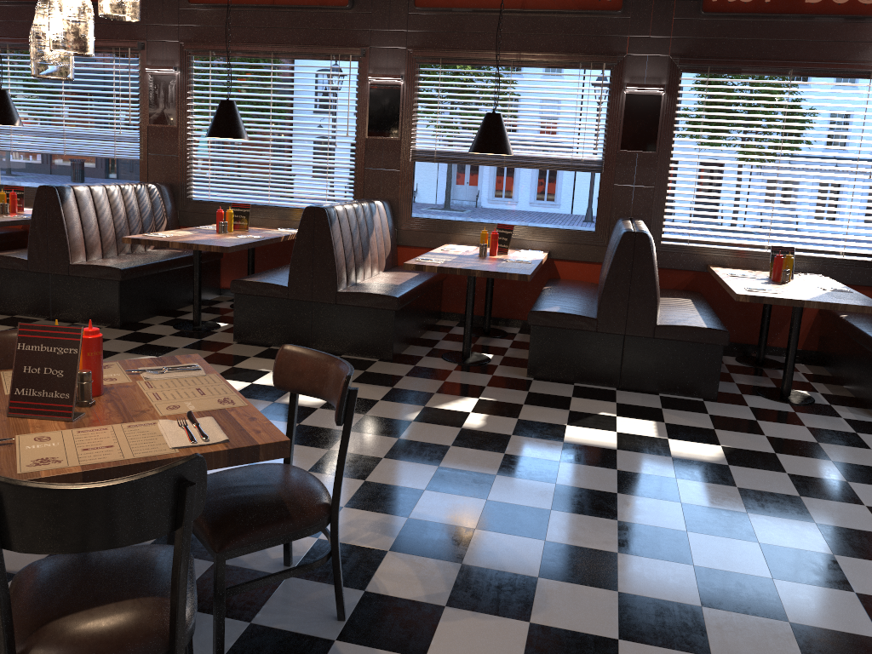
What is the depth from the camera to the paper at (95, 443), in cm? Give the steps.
Opposite edges: (16, 455), (164, 436)
Physical size across the line of sight: about 38.8 cm
Apparent size = sqrt((164 - 16)^2 + (455 - 436)^2) = 149 px
Focal length: about 750 px
Distance from the camera = focal length * physical size / apparent size = 750 * 38.8 / 149 = 195.3 cm
